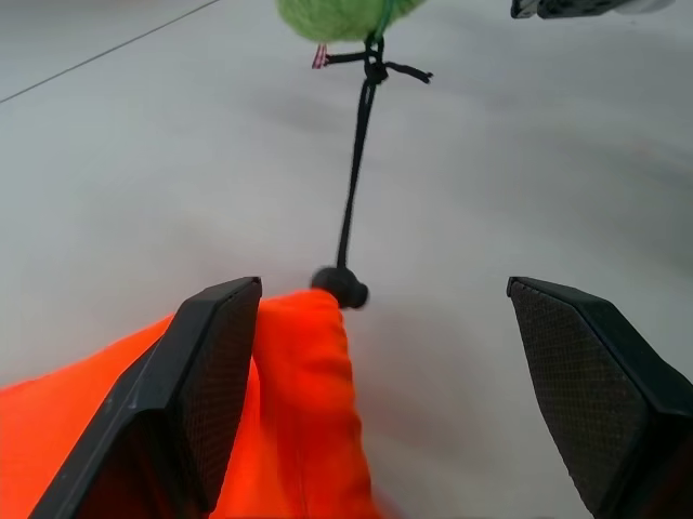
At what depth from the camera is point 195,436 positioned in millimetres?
63

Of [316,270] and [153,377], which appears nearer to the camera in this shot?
[153,377]

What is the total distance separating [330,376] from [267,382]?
0.02 meters

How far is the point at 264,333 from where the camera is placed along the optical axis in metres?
0.11

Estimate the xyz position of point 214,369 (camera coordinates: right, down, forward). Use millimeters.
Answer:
(-22, 18, 71)

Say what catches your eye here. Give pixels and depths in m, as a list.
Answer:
- orange fabric (297,422): 0.103 m

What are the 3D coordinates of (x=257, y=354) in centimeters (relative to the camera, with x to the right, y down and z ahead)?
(-2.2, 2.3, 10.4)

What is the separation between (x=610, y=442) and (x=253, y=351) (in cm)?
7.8

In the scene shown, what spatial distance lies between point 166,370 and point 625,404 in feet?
0.22

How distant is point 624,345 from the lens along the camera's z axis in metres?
0.07

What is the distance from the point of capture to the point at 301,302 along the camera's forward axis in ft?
0.40

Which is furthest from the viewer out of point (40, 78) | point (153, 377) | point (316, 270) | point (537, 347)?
point (40, 78)

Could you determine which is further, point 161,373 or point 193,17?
point 193,17

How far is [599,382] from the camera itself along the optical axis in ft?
0.22

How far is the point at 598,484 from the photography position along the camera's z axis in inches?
2.67

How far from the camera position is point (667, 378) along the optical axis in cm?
6.1

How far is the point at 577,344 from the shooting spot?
0.243 ft

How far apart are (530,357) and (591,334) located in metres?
0.03
